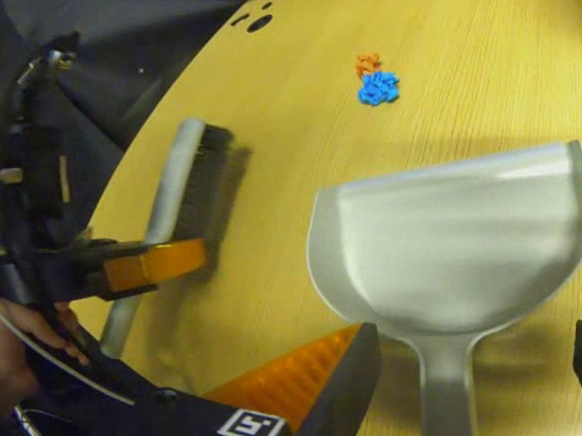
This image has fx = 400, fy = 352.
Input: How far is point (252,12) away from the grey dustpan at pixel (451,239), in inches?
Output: 25.4 inches
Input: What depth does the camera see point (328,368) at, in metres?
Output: 0.127 metres
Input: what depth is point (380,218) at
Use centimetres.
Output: 29.0 centimetres
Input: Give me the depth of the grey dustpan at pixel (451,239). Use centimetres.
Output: 25.0 centimetres
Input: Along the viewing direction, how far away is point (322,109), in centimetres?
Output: 40.1 centimetres
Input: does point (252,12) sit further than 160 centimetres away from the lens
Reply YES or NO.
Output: NO
